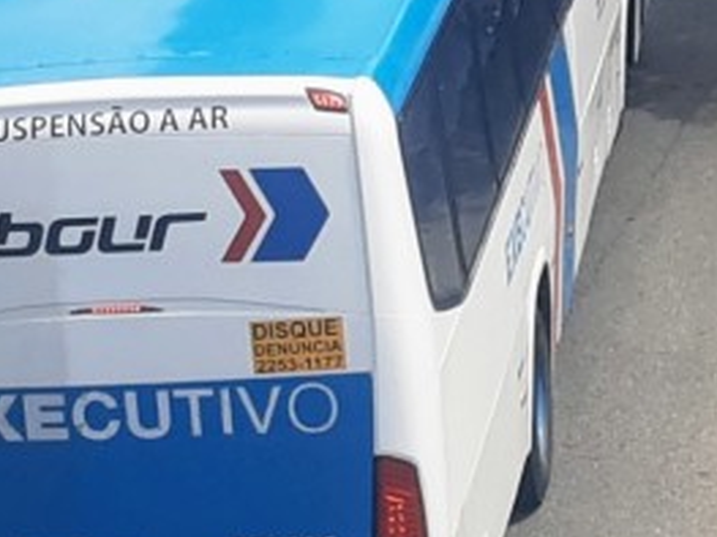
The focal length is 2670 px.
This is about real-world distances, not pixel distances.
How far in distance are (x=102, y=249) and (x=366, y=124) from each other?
3.59 feet

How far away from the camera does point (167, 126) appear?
32.6 feet

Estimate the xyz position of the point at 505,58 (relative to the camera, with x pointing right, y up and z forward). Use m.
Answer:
(0.70, 1.00, 12.74)

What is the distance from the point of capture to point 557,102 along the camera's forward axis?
46.4 ft

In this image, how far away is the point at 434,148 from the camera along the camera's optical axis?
35.9 feet

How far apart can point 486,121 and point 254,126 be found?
2361mm

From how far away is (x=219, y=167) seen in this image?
9.91m

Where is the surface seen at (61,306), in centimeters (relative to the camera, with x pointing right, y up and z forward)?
(-112, -14, 1002)

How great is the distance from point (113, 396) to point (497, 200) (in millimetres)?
2597

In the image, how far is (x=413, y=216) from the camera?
33.5 ft

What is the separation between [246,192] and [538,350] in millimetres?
3699

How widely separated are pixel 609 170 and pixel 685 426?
11.9 ft

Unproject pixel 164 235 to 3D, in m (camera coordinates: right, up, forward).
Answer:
(-0.72, 0.12, 9.93)

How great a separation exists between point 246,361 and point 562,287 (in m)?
4.62

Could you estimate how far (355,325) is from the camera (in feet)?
32.9

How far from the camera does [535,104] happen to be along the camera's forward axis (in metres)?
13.4

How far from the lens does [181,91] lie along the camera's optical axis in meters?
9.99

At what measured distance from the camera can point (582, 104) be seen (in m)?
15.2
